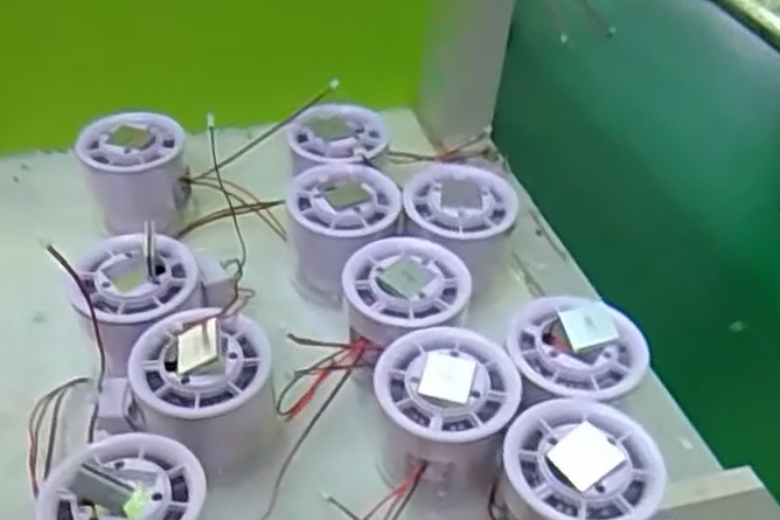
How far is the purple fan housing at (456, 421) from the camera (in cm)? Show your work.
Edge pixels: (444, 326), (444, 494)
Physical span ~ 7.1 cm
Apparent span = 494 - 326 = 168 px
Focal length ~ 800 px
Depth = focal length * physical span / apparent span = 800 * 7.1 / 168 = 33.8 cm
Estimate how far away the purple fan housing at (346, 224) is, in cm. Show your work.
Edge pixels: (337, 162), (336, 302)
Physical span ~ 7.4 cm
Apparent span = sqrt((337 - 336)**2 + (302 - 162)**2) = 140 px
Depth = focal length * physical span / apparent span = 800 * 7.4 / 140 = 42.3 cm
